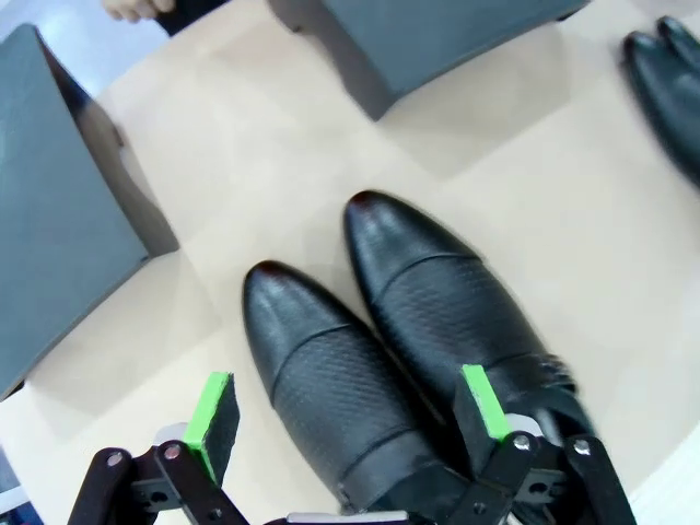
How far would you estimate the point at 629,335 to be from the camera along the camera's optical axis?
10.24 inches

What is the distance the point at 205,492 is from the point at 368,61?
0.24 m

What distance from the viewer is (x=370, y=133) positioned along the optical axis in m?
0.29

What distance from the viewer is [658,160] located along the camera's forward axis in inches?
10.79

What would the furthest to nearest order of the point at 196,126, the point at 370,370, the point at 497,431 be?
1. the point at 196,126
2. the point at 370,370
3. the point at 497,431

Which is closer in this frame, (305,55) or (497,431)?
(497,431)

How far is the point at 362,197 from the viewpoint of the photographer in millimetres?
247

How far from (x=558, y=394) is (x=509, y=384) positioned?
0.090ft

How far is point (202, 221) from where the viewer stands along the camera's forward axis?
0.28m

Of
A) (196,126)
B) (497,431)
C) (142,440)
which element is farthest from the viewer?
(196,126)

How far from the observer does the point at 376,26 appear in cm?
22.0

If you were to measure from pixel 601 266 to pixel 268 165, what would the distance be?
0.884 ft

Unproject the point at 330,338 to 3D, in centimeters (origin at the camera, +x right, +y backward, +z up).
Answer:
(-1.1, -22.5, -4.0)

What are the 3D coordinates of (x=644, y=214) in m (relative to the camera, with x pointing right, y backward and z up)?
(0.252, -0.270, 0.046)

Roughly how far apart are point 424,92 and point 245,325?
221 mm

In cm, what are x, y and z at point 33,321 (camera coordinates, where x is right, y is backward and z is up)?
(-21.6, -20.8, -3.6)

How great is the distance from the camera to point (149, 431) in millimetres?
266

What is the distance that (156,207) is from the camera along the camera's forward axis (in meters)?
0.29

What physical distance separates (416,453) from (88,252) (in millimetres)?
225

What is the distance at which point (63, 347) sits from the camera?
0.28m

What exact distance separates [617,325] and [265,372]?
26.6 cm

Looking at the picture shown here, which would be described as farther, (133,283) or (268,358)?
(133,283)

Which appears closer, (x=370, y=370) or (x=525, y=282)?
(x=370, y=370)
